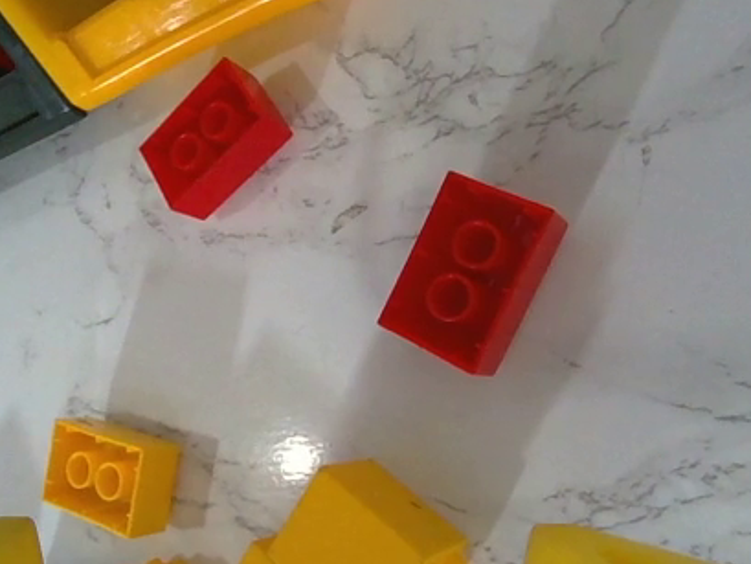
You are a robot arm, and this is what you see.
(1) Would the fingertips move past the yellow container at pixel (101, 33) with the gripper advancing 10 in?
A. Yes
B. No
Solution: A
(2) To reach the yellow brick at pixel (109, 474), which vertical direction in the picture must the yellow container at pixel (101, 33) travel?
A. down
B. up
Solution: A
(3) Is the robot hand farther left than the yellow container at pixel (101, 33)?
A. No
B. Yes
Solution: A
